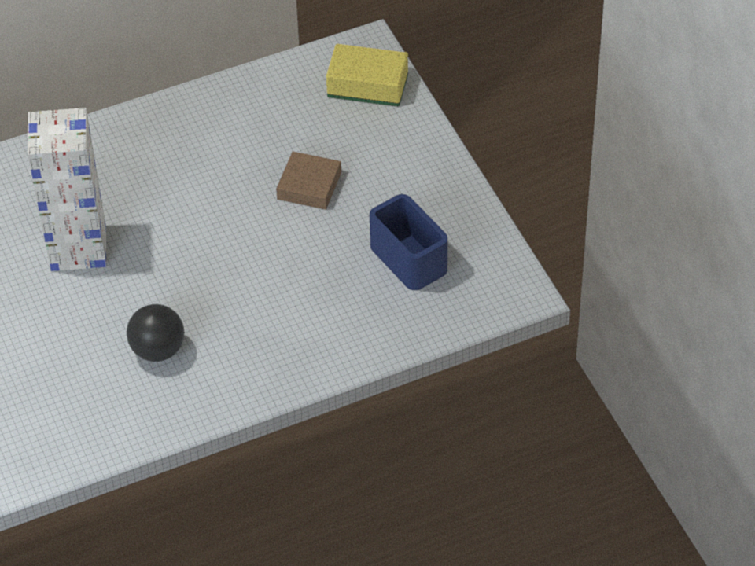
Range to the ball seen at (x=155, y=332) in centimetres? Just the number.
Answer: 261
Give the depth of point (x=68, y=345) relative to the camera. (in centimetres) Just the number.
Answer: 268
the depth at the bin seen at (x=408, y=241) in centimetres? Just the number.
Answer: 276
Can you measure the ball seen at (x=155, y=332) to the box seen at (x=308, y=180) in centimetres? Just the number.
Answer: 32
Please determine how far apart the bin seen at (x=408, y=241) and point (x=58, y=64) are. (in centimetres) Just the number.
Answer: 80
